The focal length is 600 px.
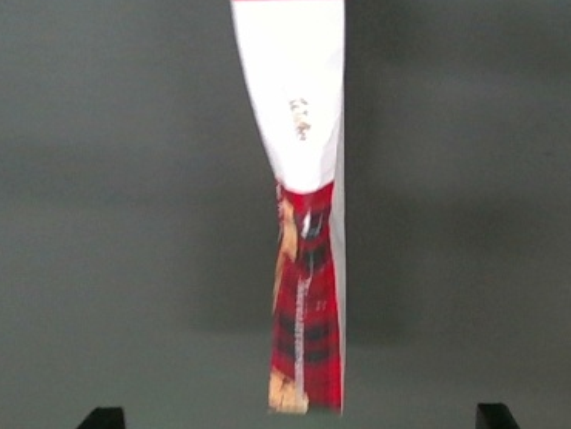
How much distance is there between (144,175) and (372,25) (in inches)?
6.00

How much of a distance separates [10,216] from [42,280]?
4.8 centimetres

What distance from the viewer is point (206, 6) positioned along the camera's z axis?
0.958 ft

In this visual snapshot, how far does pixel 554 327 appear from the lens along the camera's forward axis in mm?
373

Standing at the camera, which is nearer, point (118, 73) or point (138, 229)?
point (118, 73)

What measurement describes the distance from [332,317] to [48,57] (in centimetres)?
19.5

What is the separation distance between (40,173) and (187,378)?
17.7cm

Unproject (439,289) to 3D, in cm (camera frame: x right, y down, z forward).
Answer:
(9.6, 4.7, 36.6)

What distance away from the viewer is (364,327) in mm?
390

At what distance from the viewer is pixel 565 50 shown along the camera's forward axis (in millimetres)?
279

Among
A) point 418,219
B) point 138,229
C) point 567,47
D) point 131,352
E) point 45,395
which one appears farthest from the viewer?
point 45,395

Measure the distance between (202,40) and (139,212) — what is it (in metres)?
0.113

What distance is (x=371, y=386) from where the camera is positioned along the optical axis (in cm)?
42.0

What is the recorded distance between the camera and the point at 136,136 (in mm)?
335

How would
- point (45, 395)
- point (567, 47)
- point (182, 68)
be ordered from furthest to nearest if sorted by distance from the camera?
point (45, 395) > point (182, 68) > point (567, 47)

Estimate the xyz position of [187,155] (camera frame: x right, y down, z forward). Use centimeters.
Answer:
(-5.3, -3.3, 33.7)

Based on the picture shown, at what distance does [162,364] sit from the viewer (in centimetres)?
43.0

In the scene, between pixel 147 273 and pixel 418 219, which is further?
pixel 147 273

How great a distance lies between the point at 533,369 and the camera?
394 mm

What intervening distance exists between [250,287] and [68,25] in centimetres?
18.1

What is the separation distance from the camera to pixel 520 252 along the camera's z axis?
0.345 meters

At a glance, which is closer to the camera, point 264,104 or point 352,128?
point 264,104

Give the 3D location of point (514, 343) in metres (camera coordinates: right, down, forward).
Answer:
(0.152, 0.086, 0.384)
